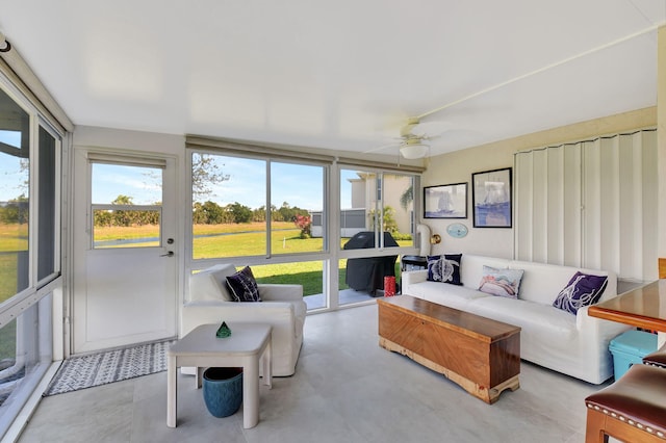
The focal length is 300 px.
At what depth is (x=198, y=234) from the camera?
3.60m

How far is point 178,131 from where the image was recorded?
3393mm

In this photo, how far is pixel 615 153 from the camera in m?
2.91

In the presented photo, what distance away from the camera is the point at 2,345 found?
1975 mm

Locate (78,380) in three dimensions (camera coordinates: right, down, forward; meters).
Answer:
(-2.14, 1.33, 2.53)

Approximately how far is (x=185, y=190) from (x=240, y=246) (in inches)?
36.8

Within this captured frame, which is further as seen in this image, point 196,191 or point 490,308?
point 196,191

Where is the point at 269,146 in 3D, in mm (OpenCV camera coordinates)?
(-830, -979, 3908)

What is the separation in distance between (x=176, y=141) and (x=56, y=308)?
6.73ft

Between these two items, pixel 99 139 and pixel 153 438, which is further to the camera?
pixel 99 139

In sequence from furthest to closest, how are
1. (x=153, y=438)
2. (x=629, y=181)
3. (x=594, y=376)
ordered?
(x=629, y=181)
(x=594, y=376)
(x=153, y=438)

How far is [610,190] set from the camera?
2959 mm

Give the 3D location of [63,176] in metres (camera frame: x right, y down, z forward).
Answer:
(-2.65, -0.45, 2.97)

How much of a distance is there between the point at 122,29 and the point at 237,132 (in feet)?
6.24

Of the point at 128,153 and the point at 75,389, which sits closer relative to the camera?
the point at 75,389

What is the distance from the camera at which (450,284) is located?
395 centimetres

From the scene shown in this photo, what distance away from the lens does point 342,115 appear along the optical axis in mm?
2992

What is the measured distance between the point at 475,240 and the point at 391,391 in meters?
2.74

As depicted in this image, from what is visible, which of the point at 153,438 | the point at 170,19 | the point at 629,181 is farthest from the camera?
the point at 629,181

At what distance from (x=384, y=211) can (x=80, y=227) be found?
12.6 feet

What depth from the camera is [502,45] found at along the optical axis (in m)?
1.77

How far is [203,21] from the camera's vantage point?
1.55 m

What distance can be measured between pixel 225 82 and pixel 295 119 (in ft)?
2.99
